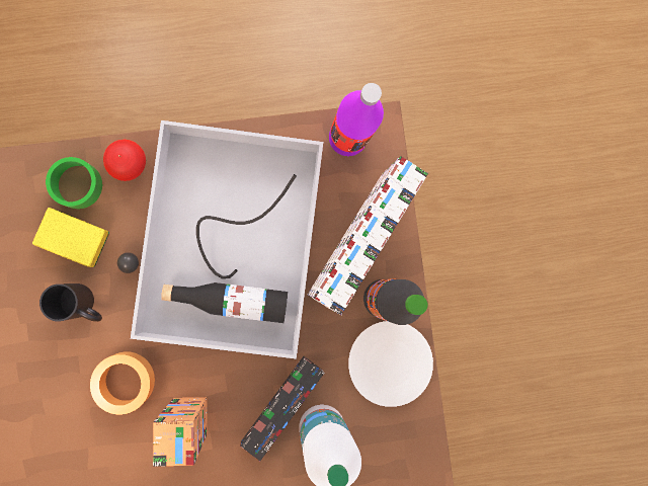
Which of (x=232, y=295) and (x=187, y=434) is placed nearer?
(x=187, y=434)

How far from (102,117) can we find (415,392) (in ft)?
4.094

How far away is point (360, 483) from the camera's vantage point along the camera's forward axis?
4.035 ft

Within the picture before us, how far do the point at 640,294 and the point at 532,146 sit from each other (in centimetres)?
55.6

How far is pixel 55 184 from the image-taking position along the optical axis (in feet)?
3.924

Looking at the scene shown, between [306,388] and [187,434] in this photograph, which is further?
[306,388]

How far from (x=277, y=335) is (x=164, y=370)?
225mm

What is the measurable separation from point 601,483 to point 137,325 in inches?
59.87

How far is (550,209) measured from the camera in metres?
1.981

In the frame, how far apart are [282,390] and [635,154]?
4.688 feet

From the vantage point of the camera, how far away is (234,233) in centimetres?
123.4

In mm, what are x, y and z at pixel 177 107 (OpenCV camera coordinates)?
(-439, -405, 1908)

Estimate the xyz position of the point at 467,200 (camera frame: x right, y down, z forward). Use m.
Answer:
(0.433, -0.127, 1.962)

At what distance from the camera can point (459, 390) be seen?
6.324ft

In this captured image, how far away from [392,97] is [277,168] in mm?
828

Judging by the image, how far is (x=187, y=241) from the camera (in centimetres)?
122.6

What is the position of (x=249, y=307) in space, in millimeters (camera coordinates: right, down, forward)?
(-137, 118, 1170)

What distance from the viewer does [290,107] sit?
6.349 feet

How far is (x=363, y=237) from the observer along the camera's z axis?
1.074 m

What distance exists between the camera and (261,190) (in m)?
1.243
